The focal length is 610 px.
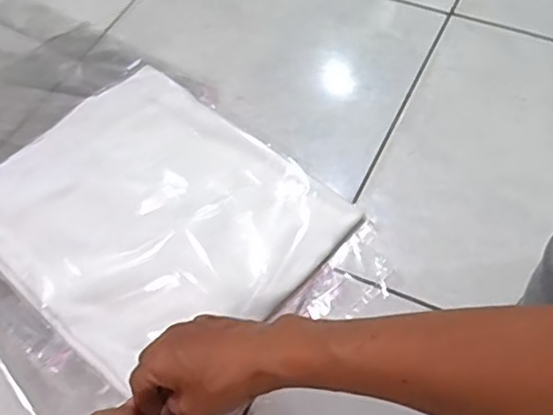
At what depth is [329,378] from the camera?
1.262ft

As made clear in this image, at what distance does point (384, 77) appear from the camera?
0.739 metres

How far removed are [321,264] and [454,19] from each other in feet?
1.323

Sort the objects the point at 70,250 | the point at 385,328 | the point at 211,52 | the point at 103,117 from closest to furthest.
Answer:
the point at 385,328 → the point at 70,250 → the point at 103,117 → the point at 211,52

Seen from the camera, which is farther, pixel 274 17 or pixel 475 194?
pixel 274 17

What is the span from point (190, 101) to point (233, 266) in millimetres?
225

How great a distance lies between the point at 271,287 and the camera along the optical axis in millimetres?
562

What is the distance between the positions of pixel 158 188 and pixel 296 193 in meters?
0.142

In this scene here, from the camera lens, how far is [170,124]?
680 millimetres

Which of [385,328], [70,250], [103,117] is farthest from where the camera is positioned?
[103,117]

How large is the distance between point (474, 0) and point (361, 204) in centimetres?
37.3

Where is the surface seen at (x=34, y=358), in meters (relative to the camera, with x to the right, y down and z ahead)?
(-0.219, 0.137, 0.564)

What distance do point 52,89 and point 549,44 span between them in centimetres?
61.4

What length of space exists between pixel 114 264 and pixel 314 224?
198mm

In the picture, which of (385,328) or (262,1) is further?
(262,1)

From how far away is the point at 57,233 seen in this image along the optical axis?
61.6 cm

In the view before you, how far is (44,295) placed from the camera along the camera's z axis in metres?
0.583

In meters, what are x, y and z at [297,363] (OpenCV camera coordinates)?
(0.014, 0.101, 0.392)

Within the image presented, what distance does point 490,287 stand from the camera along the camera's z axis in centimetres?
56.8

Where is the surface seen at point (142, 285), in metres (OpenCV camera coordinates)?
(-0.126, 0.073, 0.580)

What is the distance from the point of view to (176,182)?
64.0 centimetres

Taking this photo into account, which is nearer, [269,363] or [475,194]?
[269,363]

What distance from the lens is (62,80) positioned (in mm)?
770
